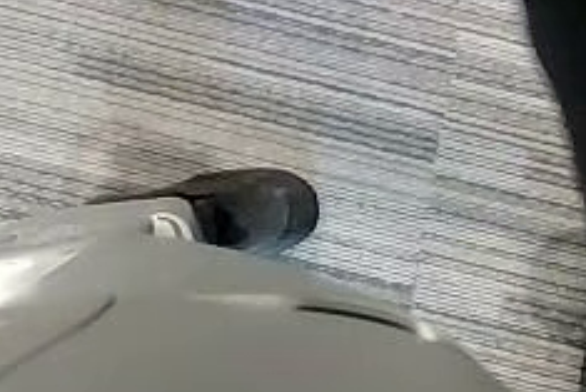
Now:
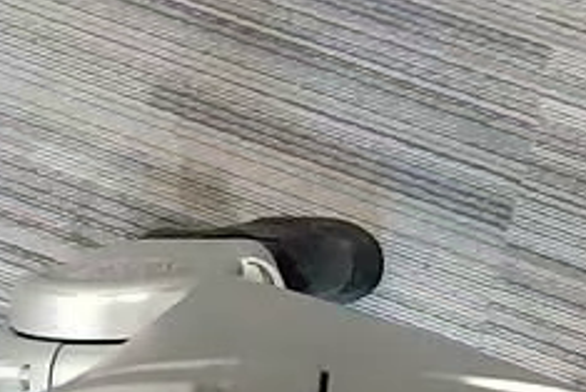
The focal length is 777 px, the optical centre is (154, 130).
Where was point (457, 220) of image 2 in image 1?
[386, 158]
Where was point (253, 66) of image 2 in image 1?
[176, 26]
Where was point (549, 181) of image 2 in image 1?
[471, 111]
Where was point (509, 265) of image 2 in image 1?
[439, 196]
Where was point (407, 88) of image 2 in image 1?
[329, 34]
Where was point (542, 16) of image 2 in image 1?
out of view
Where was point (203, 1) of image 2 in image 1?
out of view
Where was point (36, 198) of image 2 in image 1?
out of view
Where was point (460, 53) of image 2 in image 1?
out of view
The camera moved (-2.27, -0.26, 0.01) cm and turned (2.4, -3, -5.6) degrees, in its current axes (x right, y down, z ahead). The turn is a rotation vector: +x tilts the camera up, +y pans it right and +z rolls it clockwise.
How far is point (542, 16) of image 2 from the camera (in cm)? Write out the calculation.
Same point in image 1: out of view, so can't triangulate
Depth: about 60.9 cm
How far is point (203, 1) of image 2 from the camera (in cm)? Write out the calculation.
Same point in image 1: out of view, so can't triangulate
Depth: about 61.2 cm
